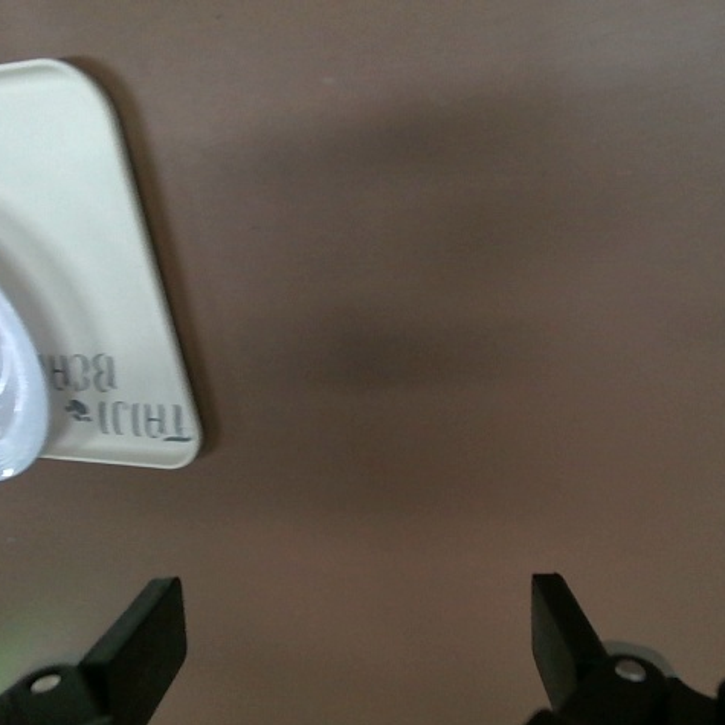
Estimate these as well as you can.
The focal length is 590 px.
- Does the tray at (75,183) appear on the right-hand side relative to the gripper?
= nope
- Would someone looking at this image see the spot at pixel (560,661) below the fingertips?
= yep
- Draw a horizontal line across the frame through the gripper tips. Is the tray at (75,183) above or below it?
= above
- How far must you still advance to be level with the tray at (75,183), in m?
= 0.209
